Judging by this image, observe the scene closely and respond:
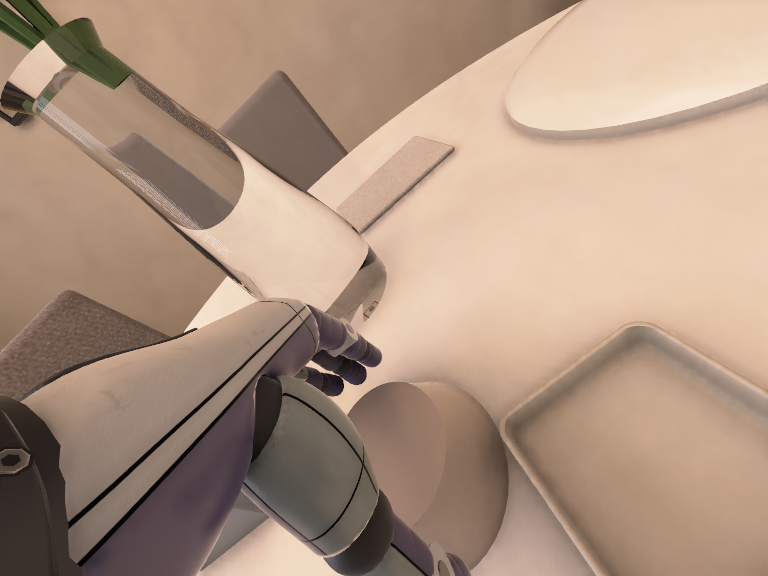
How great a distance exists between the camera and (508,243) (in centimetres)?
25.3

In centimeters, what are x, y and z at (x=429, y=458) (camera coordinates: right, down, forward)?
(2.2, 8.4, 14.9)

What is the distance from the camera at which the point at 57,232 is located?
5.522 feet

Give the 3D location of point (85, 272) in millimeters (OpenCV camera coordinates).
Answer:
(-1788, -93, 1825)

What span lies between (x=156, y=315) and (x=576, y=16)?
2541 mm

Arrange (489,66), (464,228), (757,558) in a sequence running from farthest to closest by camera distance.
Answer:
(489,66) > (464,228) > (757,558)

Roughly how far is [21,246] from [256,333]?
8.251 feet

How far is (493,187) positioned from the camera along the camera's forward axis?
12.15 inches

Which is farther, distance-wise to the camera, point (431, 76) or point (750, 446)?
point (431, 76)

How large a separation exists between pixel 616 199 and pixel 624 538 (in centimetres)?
20.1

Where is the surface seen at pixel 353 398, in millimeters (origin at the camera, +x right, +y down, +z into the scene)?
(-26, 93, 256)

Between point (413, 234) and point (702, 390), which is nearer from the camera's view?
point (702, 390)

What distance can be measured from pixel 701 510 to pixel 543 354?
0.281 ft

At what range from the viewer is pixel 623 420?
0.143 metres

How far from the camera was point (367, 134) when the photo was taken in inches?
75.75

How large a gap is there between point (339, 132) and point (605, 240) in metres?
1.949

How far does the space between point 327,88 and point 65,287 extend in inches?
77.07

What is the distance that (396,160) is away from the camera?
0.482 metres

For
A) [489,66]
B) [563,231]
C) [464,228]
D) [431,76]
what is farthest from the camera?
[431,76]

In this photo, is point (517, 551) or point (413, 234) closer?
point (517, 551)

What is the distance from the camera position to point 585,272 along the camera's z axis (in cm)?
19.9

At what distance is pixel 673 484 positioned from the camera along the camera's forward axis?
123 millimetres

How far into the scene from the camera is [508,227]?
0.264 metres
